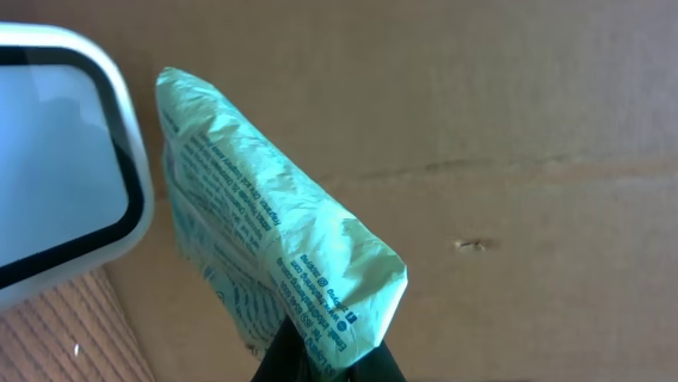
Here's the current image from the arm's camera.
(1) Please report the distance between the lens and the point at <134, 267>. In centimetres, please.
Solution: roughly 24.9 centimetres
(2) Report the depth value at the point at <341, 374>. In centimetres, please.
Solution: roughly 7.1 centimetres
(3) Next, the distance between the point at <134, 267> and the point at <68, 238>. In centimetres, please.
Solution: roughly 12.1 centimetres
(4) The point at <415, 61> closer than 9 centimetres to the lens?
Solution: no
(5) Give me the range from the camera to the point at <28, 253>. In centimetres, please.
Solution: roughly 12.7 centimetres
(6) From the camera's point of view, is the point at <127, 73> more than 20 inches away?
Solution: no
